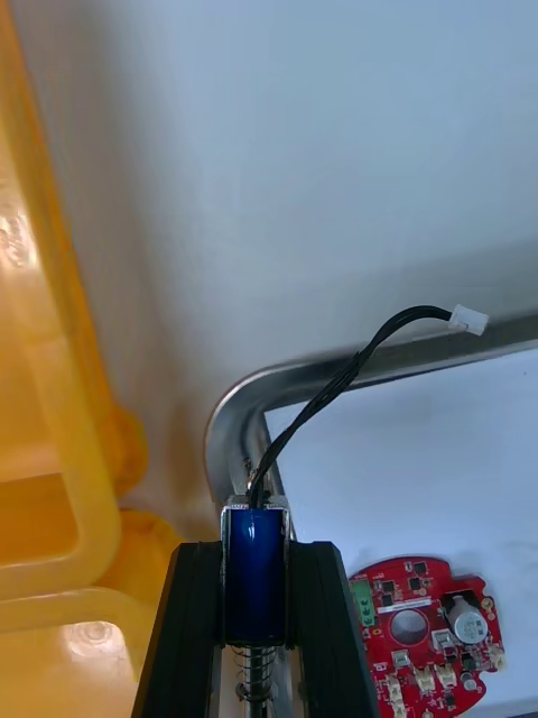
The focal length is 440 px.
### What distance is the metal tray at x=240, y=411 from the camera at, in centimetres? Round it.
19 centimetres from the camera.

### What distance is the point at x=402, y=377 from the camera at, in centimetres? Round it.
21 centimetres from the camera.

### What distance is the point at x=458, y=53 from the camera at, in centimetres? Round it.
19 centimetres from the camera.

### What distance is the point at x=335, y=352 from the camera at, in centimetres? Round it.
21 centimetres from the camera.

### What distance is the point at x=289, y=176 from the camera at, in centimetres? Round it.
20 centimetres from the camera.

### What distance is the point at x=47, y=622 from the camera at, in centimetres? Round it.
16 centimetres from the camera.

